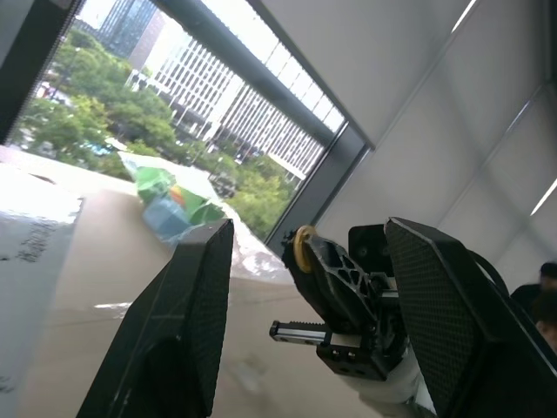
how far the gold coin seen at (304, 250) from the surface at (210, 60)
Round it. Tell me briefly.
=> Approximately 138 centimeters.
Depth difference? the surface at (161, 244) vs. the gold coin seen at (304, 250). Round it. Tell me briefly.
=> About 40 centimeters further away.
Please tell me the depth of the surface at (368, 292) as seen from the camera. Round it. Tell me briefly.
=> Somewhere near 19 centimeters.
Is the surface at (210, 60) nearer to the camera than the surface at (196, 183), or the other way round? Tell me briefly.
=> The surface at (196, 183).
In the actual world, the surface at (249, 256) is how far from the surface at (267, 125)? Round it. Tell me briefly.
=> roughly 112 centimeters
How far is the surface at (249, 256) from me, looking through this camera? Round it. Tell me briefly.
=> 73 centimeters, roughly.
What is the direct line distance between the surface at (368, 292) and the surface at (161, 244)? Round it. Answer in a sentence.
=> It's about 44 centimeters.
